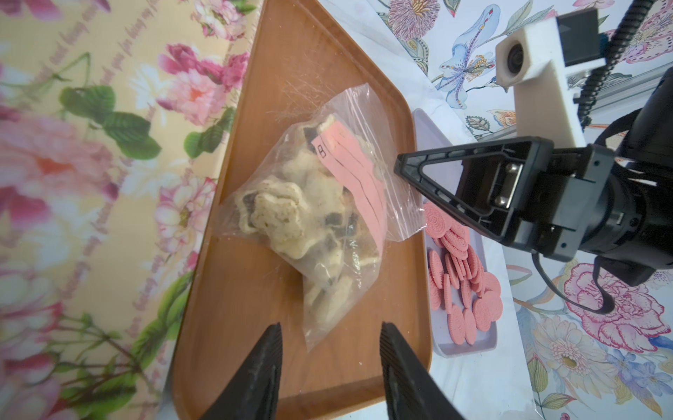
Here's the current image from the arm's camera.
Query: the depth at the surface at (557,25)? Measure in metres.
Result: 0.144
Query: the depth at the surface at (223,266)? Measure in metres.
Result: 0.125
Query: the depth at the surface at (562,364)? Measure in metres.
Result: 0.515
Query: the depth at the surface at (432,227)? Measure in metres.
Result: 0.288
Query: the depth at the surface at (86,224)? Measure in metres.
Result: 0.093
Query: the depth at the surface at (389,396)? Measure in metres.
Result: 0.084
Query: Estimate depth: the surface at (117,402). Measure in metres.
Result: 0.087
Query: Estimate the real-world distance between the surface at (389,396) and the surface at (223,266). Measure in metres.
Result: 0.094
